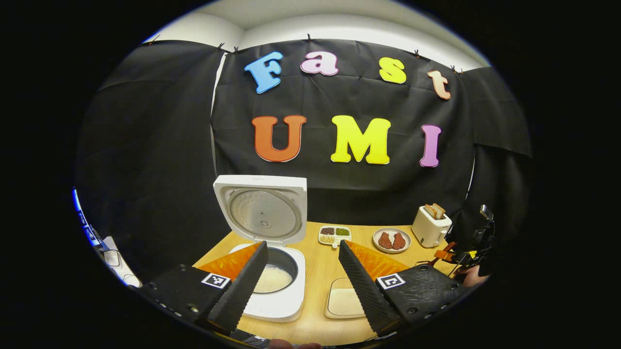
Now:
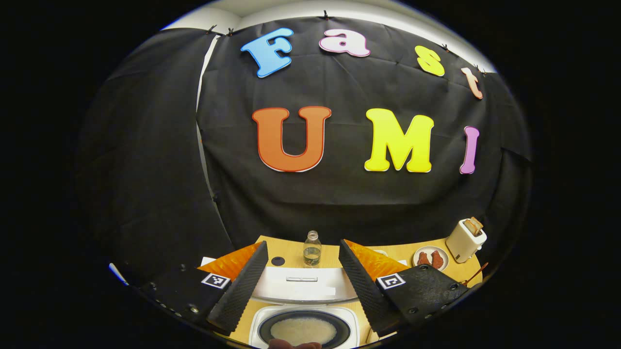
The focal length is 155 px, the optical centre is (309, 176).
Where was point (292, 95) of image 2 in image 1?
[280, 107]
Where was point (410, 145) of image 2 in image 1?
[368, 142]
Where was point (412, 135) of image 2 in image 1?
[369, 135]
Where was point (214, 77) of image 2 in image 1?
[224, 90]
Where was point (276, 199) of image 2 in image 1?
hidden
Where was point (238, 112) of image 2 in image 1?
[242, 118]
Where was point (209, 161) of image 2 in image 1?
[218, 153]
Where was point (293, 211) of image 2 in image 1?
hidden
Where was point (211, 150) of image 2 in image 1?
[220, 145]
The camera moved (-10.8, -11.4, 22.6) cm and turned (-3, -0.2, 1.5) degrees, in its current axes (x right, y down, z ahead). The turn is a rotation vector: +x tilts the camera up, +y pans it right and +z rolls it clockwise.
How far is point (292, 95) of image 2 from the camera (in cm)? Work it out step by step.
Same point in image 1: (280, 107)
Lens distortion: too large to triangulate
Depth ≈ 54.9 cm
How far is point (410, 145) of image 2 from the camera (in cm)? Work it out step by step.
Same point in image 1: (368, 142)
Lens distortion: too large to triangulate
Depth ≈ 54.4 cm
